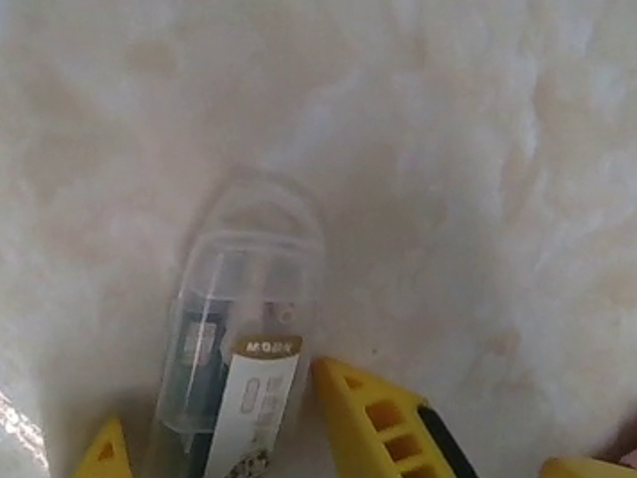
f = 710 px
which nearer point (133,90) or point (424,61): Point (133,90)
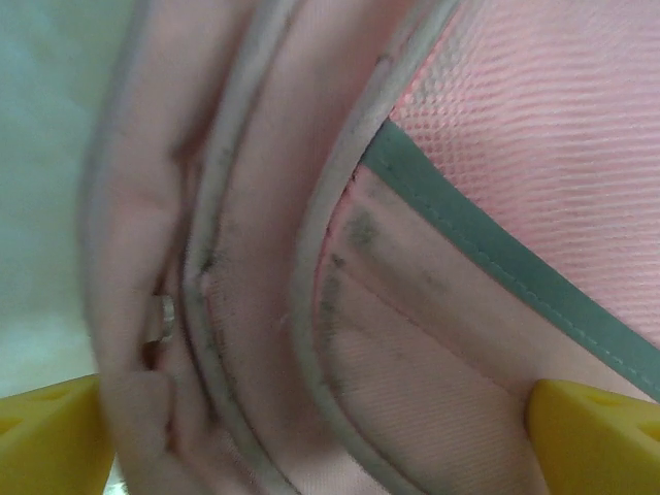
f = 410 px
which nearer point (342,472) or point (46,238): Point (342,472)
